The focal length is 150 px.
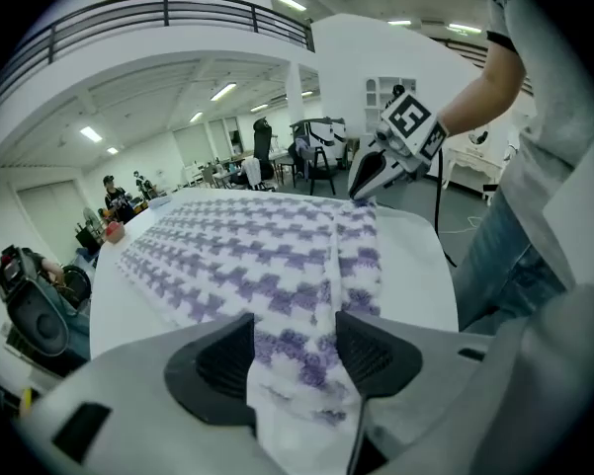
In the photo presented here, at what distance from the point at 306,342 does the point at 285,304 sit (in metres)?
0.044

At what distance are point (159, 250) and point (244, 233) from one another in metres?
0.219

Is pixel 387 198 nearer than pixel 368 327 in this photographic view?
No

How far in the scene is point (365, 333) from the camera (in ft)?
0.201

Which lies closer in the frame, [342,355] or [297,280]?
[342,355]

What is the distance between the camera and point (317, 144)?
242.6 centimetres

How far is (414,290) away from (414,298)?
0.011 meters

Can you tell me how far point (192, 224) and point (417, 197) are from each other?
2757 mm

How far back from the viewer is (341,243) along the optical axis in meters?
0.213

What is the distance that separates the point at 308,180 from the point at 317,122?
105.8 cm

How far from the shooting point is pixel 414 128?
0.149 metres

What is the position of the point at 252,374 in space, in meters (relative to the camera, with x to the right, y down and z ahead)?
(-0.039, 0.120, 0.099)

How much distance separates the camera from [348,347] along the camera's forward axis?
2.91 inches

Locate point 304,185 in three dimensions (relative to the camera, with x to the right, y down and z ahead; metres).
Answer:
(0.139, -0.919, 2.537)

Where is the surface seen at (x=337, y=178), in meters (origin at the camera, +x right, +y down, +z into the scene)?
(0.756, -1.112, 2.645)

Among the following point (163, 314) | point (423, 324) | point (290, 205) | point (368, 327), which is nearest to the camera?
point (368, 327)

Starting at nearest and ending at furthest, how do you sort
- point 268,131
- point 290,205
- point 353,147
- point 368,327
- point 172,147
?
1. point 368,327
2. point 290,205
3. point 268,131
4. point 353,147
5. point 172,147

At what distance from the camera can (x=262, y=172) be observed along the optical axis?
1905 mm

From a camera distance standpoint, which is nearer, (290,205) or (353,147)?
(290,205)

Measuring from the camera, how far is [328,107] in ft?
9.576

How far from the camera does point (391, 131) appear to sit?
18.8cm

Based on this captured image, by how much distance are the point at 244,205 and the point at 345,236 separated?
0.846 feet

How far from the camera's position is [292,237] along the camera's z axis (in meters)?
0.234
